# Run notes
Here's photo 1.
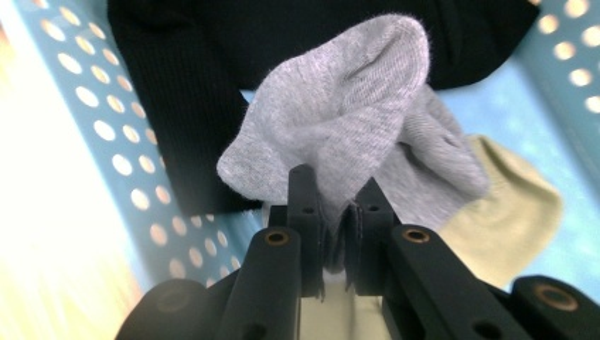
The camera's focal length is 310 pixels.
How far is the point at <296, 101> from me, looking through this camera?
116 mm
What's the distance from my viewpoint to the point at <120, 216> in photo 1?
103 mm
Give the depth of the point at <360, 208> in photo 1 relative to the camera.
80 mm
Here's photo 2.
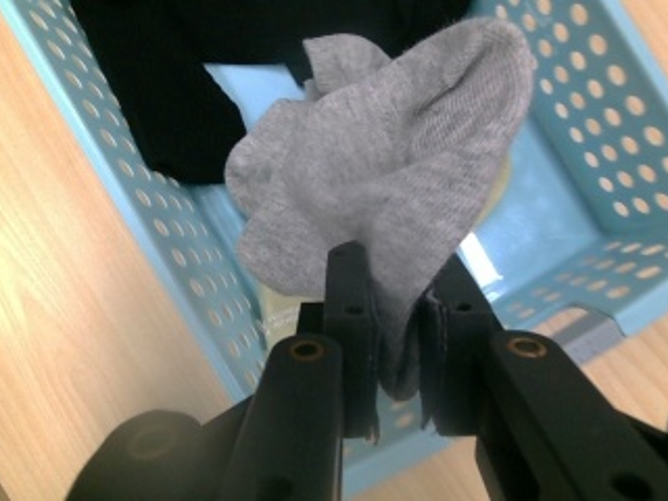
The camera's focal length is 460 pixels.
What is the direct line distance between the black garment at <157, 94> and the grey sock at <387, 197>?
183 mm
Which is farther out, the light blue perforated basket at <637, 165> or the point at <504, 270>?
the point at <504, 270>
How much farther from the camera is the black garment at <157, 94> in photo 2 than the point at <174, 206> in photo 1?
103 mm
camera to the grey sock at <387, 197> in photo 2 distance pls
103 mm
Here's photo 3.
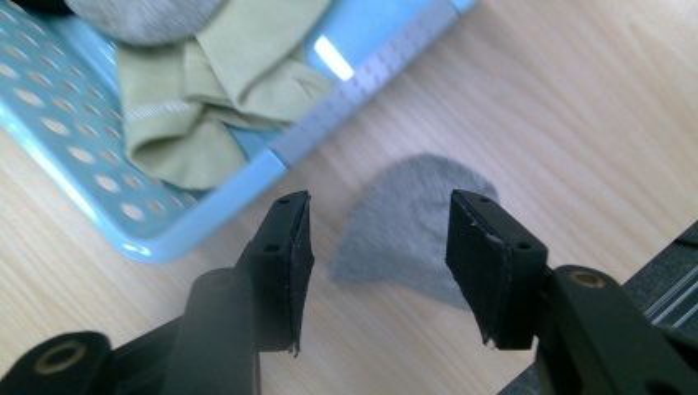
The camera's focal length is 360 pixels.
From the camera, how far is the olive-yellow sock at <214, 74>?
187 mm
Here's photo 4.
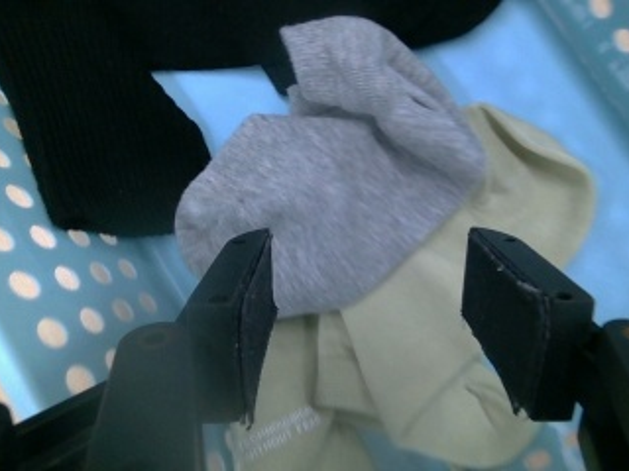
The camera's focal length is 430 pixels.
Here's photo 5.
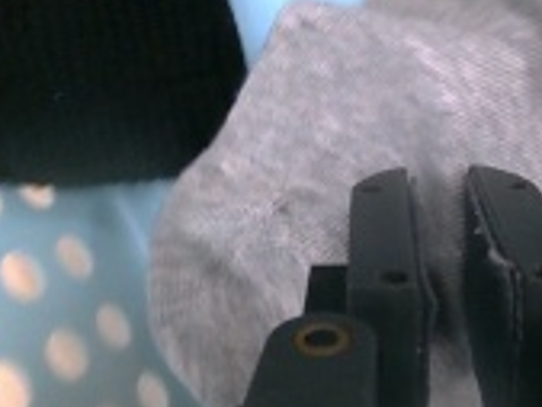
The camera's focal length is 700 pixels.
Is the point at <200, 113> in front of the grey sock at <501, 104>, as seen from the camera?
no
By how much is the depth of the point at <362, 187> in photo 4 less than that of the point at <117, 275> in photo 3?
57 mm
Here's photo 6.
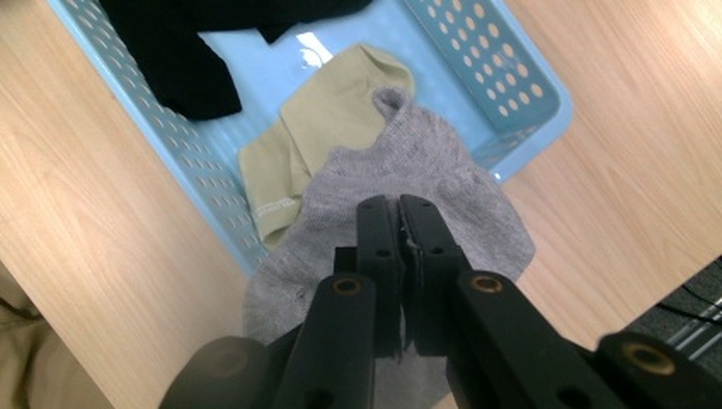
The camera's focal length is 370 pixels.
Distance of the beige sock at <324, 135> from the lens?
277 mm
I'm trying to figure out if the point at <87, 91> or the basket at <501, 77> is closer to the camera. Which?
the basket at <501, 77>
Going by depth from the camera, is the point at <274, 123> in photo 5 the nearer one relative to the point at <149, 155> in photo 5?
yes
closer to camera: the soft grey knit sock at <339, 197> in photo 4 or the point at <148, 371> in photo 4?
the point at <148, 371> in photo 4
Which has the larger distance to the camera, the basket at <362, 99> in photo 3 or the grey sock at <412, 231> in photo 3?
the grey sock
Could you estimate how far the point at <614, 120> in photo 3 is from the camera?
203 mm
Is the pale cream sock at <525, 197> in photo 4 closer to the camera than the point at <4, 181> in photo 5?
no
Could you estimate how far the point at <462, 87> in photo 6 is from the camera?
291 mm
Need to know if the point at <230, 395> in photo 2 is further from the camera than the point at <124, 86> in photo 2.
no
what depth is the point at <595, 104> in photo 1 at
147 mm
